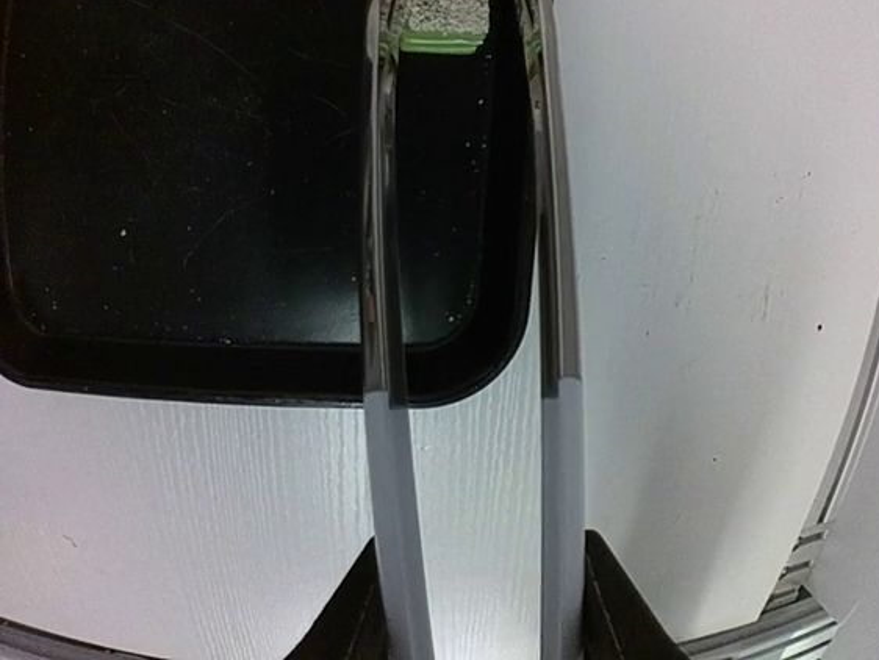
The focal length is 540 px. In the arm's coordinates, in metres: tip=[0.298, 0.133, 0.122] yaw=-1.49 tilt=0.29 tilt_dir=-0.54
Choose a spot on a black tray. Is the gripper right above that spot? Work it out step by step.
Black tray: pixel (182, 88)
Going straight down, the gripper lands at: (433, 350)
Offset right in the image ≈ -0.094 m
Offset up in the image ≈ 0.108 m
Image right, in the arm's axes = (cos(yaw), sin(yaw)) = (cos(-1.49), sin(-1.49)) = (0.081, -0.997)
Image up, in the arm's axes = (-sin(yaw), cos(yaw)) = (0.997, 0.081)
Move = offset right * image right + offset up * image up = -0.094 * (0.081, -0.997) + 0.108 * (0.997, 0.081) = (0.100, 0.102) m
Goal = tip + move = (0.298, 0.133) + (0.100, 0.102) = (0.398, 0.235) m
Length of the move = sqrt(0.100^2 + 0.102^2) = 0.143 m
Lined up (within 0.02 m)? 0.143 >= 0.02, so no
